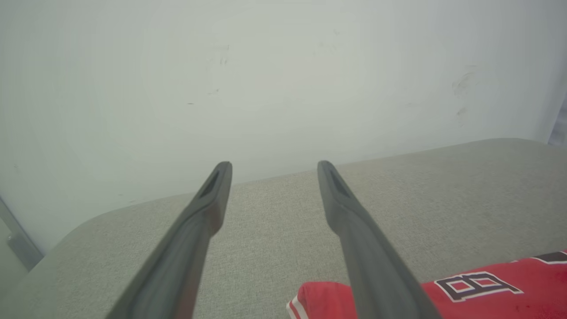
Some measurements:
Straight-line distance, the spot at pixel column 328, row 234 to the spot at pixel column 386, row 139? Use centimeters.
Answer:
A string stretched from the spot at pixel column 328, row 234 to the spot at pixel column 386, row 139 would measure 52.0 cm.
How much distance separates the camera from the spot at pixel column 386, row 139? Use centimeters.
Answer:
Seen from the camera, the spot at pixel column 386, row 139 lies at a depth of 70.6 cm.
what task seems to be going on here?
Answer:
The gripper seems to be moving in to pick up or handle the cloth item, though it's not certain.
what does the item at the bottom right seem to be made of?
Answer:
It looks like it's made of soft fabric.
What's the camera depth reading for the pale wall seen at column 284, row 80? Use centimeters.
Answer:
The distance from the camera to the pale wall seen at column 284, row 80 is 58.0 cm.
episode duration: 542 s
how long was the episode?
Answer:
542 s
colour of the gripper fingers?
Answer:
dark grey
